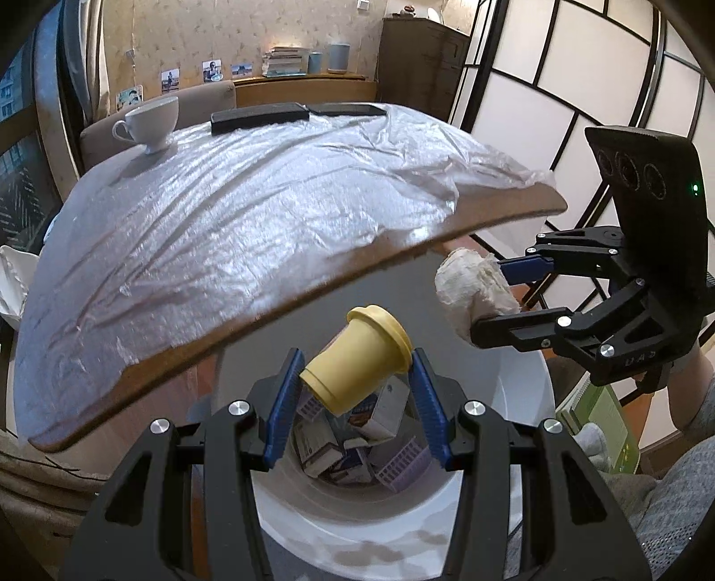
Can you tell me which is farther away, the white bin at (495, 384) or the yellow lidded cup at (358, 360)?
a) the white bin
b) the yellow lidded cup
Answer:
a
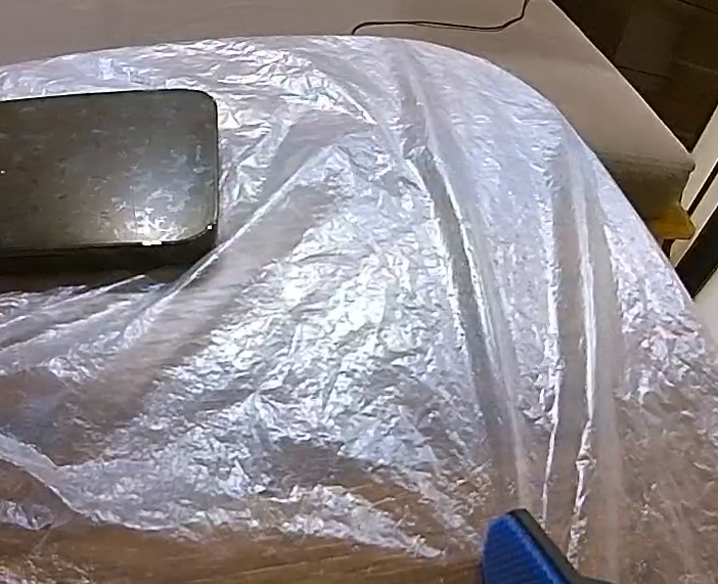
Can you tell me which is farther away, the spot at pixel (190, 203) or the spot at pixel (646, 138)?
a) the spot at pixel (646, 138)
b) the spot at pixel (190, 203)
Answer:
a
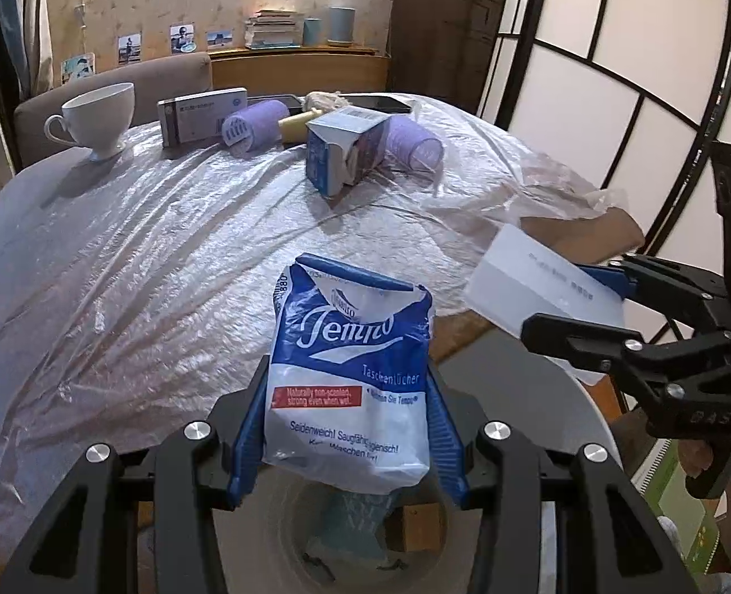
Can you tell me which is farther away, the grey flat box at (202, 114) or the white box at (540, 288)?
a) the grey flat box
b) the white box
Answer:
a
